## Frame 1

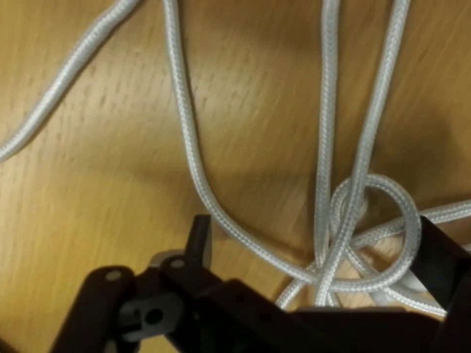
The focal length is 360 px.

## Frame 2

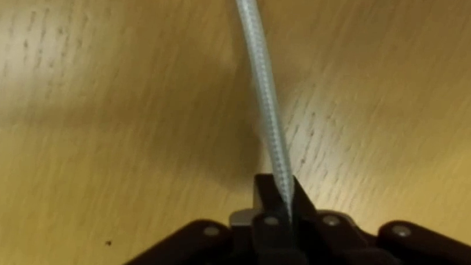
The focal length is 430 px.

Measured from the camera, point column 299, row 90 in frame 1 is 5.9 inches away.
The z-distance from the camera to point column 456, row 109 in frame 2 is 7.8 inches.
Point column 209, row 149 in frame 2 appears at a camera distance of 7.0 inches.
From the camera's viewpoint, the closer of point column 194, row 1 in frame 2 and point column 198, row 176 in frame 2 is point column 194, row 1 in frame 2.
